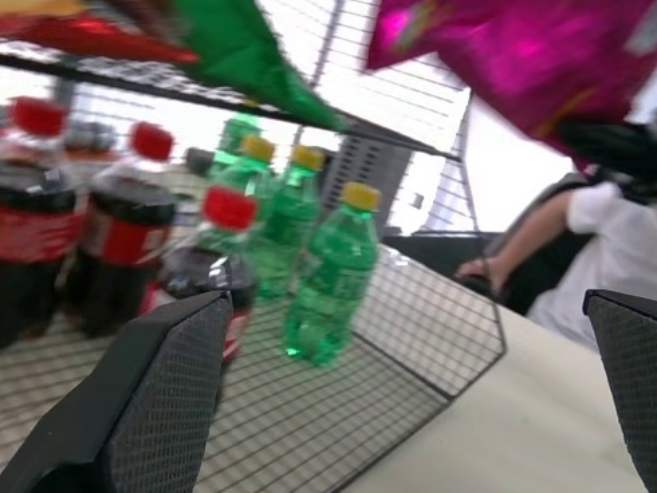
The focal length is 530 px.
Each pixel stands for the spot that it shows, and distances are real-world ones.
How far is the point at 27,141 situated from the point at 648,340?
334 millimetres

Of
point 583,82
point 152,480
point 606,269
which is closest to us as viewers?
point 152,480

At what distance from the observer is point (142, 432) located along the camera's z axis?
66mm

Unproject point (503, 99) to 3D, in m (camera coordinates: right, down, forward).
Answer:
(0.113, -0.095, 0.336)

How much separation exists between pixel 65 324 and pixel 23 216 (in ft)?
0.364

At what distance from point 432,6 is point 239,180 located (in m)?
0.216

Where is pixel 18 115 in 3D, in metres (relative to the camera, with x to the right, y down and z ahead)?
(-0.171, -0.072, 0.300)

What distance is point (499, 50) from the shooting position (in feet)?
1.024

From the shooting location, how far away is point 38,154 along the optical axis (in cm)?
31.7

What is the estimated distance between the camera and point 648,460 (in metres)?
0.078

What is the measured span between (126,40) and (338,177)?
53.8 centimetres

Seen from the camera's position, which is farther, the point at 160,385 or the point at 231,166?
the point at 231,166

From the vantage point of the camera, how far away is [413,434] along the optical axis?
40.8 cm

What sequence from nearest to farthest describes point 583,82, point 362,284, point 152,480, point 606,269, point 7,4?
1. point 152,480
2. point 7,4
3. point 583,82
4. point 362,284
5. point 606,269

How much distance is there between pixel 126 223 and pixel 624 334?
1.065 feet

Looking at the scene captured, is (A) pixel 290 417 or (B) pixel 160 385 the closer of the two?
(B) pixel 160 385

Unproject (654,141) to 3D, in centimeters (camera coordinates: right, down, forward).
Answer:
(23.2, -7.5, 35.9)

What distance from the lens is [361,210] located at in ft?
1.388

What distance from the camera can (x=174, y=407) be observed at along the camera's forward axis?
0.077m

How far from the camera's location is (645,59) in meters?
0.310

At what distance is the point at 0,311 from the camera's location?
0.326 m

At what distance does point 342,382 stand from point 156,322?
38.2cm

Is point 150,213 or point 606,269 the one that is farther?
point 606,269
